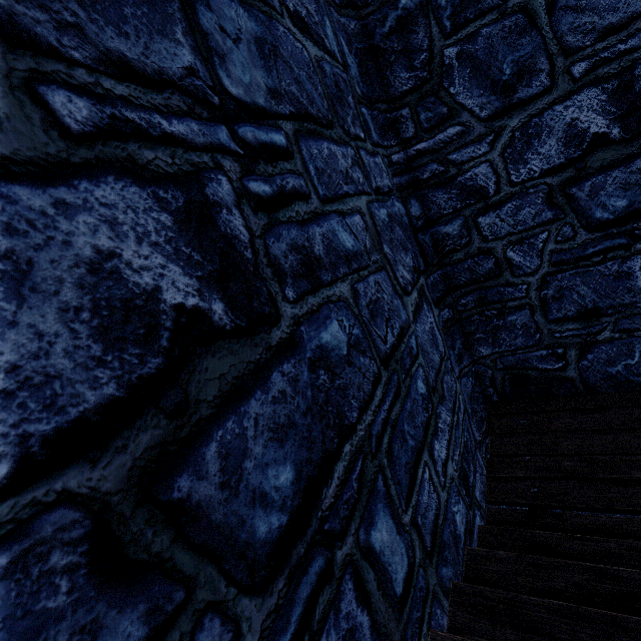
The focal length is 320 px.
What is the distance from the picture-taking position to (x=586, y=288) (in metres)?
3.18

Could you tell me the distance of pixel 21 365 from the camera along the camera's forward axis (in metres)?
0.59

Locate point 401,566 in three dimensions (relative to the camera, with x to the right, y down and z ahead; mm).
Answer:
(393, 1199, 1562)

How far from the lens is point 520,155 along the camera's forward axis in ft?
9.93

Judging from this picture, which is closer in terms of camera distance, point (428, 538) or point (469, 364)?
point (428, 538)

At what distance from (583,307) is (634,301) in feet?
1.26

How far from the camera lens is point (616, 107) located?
8.67ft

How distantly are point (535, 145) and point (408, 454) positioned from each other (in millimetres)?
2995

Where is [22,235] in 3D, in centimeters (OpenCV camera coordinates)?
(-59, -17, 64)

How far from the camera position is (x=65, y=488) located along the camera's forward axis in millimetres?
604

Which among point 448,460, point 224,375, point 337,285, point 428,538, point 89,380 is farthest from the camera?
point 448,460

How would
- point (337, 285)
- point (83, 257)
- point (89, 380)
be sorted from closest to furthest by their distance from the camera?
point (89, 380)
point (83, 257)
point (337, 285)

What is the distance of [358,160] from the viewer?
241 cm

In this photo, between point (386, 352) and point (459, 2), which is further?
point (459, 2)

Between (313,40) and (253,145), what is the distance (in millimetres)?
1506

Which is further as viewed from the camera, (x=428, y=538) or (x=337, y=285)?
(x=428, y=538)

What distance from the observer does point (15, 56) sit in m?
0.70

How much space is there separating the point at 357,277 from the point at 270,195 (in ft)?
2.44

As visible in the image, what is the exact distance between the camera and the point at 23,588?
0.53 metres

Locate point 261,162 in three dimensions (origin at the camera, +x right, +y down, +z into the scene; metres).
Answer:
(-0.25, -0.68, 1.38)

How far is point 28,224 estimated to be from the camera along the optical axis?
65 cm

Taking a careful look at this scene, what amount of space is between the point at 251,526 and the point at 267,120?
1627 mm

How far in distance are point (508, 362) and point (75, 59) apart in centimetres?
424
